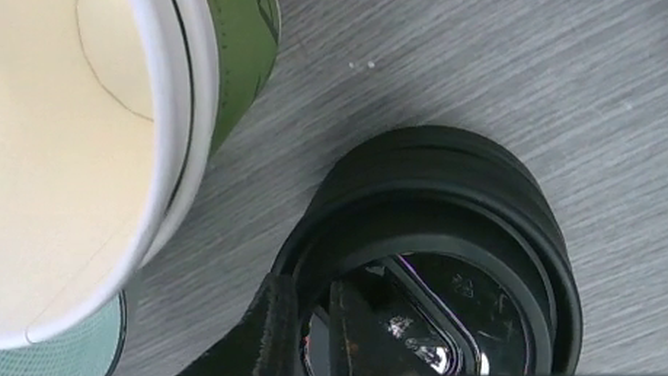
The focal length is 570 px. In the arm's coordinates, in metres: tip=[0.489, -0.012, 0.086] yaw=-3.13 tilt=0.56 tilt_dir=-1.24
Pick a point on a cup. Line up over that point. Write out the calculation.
Cup: pixel (69, 31)
Spot straight below the gripper: (347, 205)
Error right in the image ~ -0.082 m
Error up in the image ~ 0.062 m
Image right, in the arm's axes = (cos(yaw), sin(yaw)) = (cos(-3.13), sin(-3.13)) = (-1.000, -0.012)
Image up, in the arm's axes = (-sin(yaw), cos(yaw)) = (0.012, -1.000)
Move = error right * image right + error up * image up = -0.082 * (-1.000, -0.012) + 0.062 * (0.012, -1.000) = (0.083, -0.061) m
New position = tip + move = (0.489, -0.012) + (0.083, -0.061) = (0.572, -0.073) m
Distance to move = sqrt(0.083**2 + (-0.061)**2) = 0.103 m
Lined up before moving (within 0.02 m)? 0.103 >= 0.02, so no
